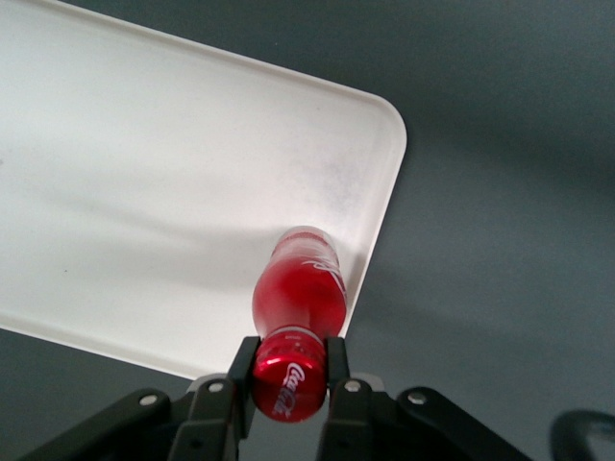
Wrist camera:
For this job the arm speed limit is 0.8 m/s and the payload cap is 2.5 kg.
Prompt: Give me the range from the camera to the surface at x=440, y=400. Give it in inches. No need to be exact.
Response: I'd estimate 4 inches.

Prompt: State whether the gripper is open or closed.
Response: Closed around an object

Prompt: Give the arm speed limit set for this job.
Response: 0.8 m/s

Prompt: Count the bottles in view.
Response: There is one bottle in view.

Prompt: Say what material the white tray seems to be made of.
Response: The tray seems to be made of plastic.

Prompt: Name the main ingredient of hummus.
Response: Chickpeas

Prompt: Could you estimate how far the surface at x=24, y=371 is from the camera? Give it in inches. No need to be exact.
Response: Its depth is about 13 inches.

